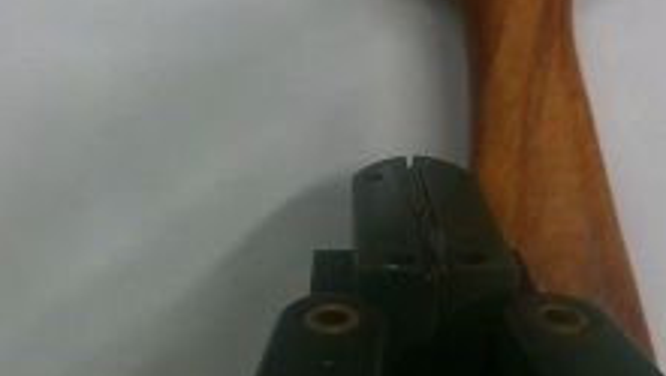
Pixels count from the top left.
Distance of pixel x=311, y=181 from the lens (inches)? 4.7 inches
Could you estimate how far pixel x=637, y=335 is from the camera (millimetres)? 86 millimetres
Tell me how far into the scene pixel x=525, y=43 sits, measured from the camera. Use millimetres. 103 millimetres
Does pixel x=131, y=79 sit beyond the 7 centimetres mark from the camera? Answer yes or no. yes
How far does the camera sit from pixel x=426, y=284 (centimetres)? 7.4 centimetres
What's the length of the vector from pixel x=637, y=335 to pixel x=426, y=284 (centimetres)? 3.3 centimetres
